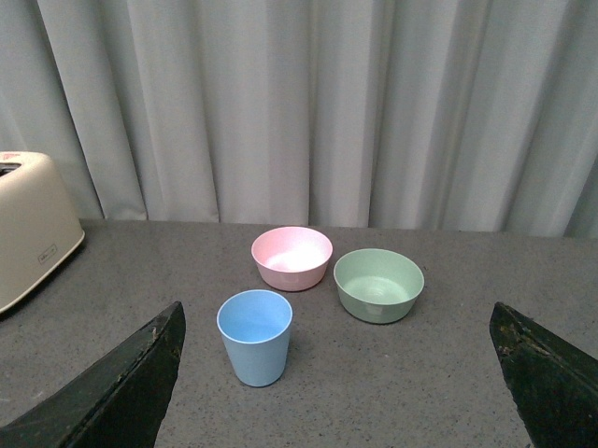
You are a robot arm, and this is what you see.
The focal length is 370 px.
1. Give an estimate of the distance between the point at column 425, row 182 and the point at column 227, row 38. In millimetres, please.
About 407 mm, straight-line.
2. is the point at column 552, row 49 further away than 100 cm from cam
No.
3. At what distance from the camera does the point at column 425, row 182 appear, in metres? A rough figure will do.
It's 0.67 m away.
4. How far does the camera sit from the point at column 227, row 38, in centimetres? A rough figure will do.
Somewhere near 56 cm.
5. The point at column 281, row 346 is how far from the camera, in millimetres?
Somewhere near 377 mm.
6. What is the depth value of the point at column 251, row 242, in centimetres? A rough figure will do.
65 cm, roughly.
